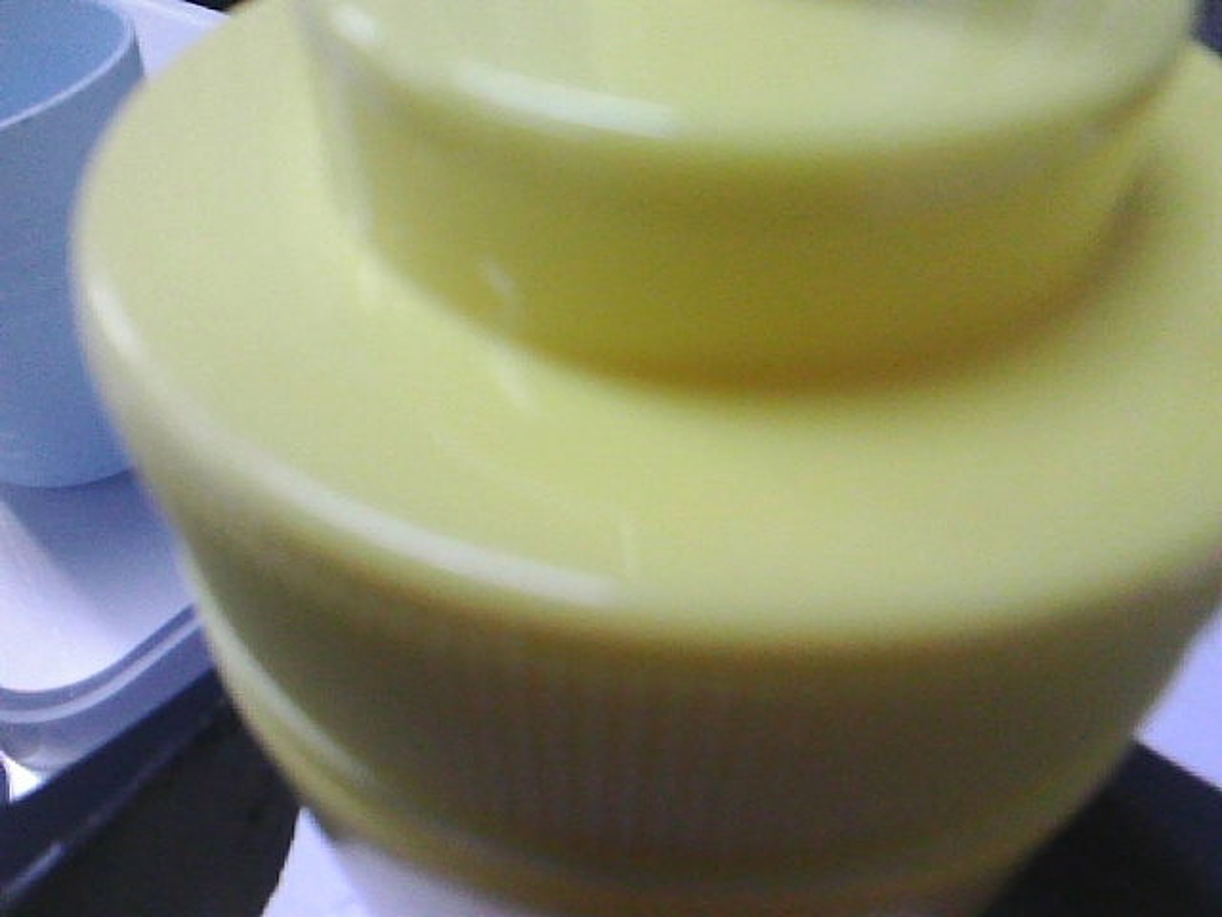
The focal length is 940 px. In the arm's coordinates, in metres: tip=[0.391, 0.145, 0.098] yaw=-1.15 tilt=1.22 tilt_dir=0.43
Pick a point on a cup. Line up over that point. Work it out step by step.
Cup: at (58, 438)
Spot straight below the gripper: (629, 694)
Gap right in the picture ≈ -0.115 m
Gap up in the picture ≈ 0.078 m
Picture right, in the arm's axes = (cos(yaw), sin(yaw)) = (cos(-1.15), sin(-1.15)) = (0.408, -0.913)
Picture up, in the arm's axes = (-sin(yaw), cos(yaw)) = (0.913, 0.408)
Move = gap right · picture right + gap up · picture up = -0.115 · (0.408, -0.913) + 0.078 · (0.913, 0.408) = (0.024, 0.137) m
Goal = tip + move = (0.391, 0.145) + (0.024, 0.137) = (0.415, 0.282) m
Distance to move = √(0.024² + 0.137²) = 0.139 m
Already lined up (within 0.02 m)? 0.139 ≥ 0.02, so no
